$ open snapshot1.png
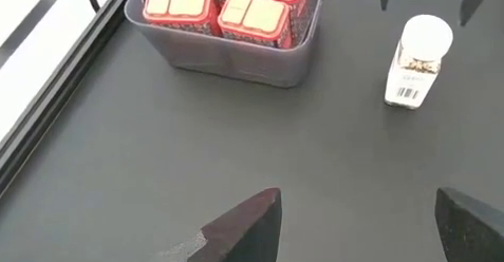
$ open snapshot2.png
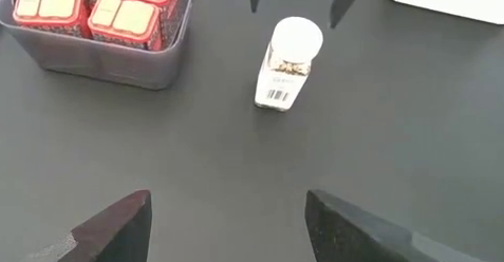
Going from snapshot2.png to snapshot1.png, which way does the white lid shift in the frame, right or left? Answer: right
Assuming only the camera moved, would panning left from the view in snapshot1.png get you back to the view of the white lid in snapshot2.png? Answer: no
